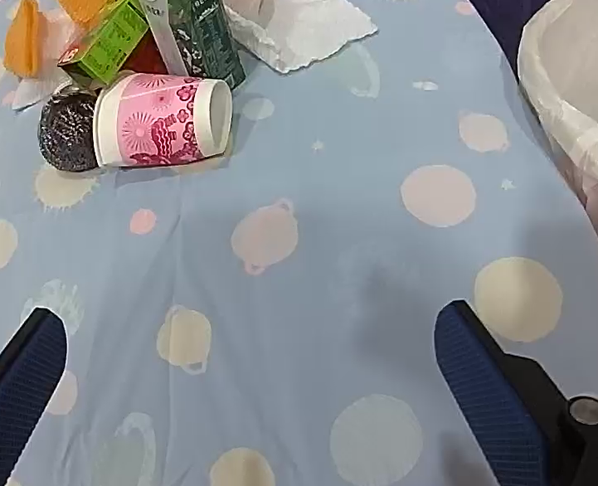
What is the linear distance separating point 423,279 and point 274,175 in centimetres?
12.1

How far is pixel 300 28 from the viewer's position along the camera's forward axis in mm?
407

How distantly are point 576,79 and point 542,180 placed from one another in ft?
0.621

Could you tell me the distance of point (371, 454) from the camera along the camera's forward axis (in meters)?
0.243

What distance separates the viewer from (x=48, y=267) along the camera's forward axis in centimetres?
32.8

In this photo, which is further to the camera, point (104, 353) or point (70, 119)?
point (70, 119)

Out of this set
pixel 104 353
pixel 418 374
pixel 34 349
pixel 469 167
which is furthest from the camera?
pixel 469 167

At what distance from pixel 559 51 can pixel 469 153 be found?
0.157 metres

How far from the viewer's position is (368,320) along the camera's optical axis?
0.917 feet

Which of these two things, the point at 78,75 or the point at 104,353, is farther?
the point at 78,75

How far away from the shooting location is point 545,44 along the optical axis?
1.130ft

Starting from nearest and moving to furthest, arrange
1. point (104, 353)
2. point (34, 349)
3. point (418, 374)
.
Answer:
point (34, 349) < point (418, 374) < point (104, 353)

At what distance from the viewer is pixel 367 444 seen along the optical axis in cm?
24.6

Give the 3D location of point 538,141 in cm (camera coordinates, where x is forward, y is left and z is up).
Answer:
(32.1, -16.8, 6.4)

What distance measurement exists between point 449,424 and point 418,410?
18 mm

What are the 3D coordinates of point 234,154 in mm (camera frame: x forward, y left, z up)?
(351, 45, 62)

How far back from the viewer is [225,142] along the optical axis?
35.3 cm

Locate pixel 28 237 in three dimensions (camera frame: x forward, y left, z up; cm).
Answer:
(34.4, 20.1, -0.1)

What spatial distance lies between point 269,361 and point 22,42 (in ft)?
1.124

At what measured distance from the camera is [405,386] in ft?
0.846

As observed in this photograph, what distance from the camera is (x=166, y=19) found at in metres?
0.310

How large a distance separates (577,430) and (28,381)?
0.320 feet

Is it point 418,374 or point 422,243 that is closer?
point 418,374
